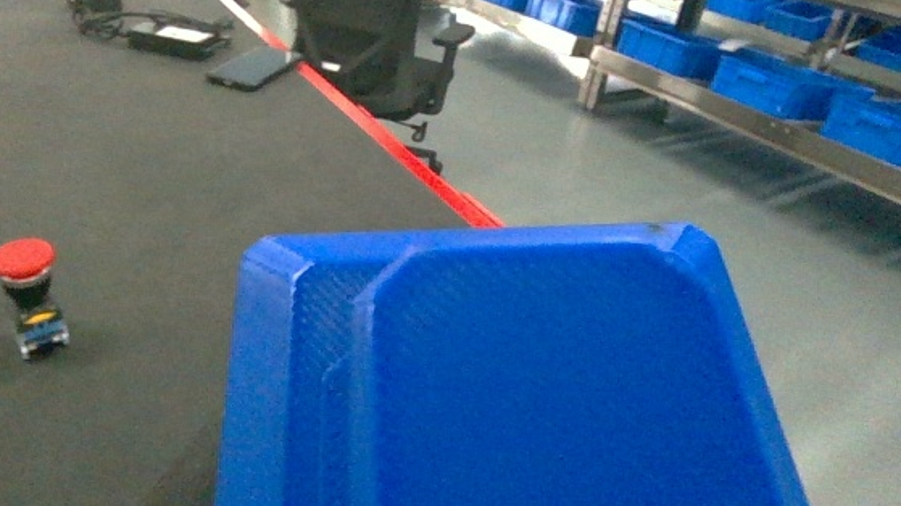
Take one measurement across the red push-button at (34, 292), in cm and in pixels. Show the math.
True span: about 8.1 cm
Edge pixels: (15, 241), (54, 347)
Span in the image = sqrt((54 - 15)^2 + (347 - 241)^2) = 113 px
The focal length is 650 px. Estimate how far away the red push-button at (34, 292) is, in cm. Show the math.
Depth = focal length * true span / span in the image = 650 * 8.1 / 113 = 46.6 cm
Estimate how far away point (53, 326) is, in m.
0.457
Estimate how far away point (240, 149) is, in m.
0.789
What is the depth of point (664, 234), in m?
0.071
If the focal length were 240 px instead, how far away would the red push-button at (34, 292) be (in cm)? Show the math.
Depth = focal length * true span / span in the image = 240 * 8.1 / 113 = 17.2 cm
